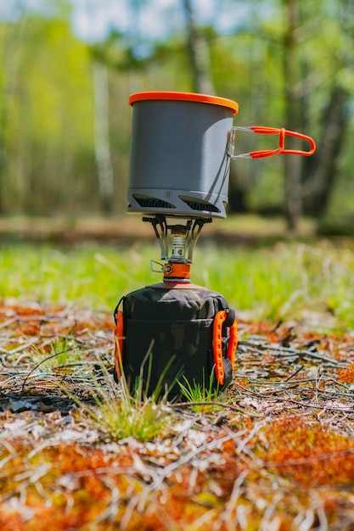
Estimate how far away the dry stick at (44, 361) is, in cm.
249.2
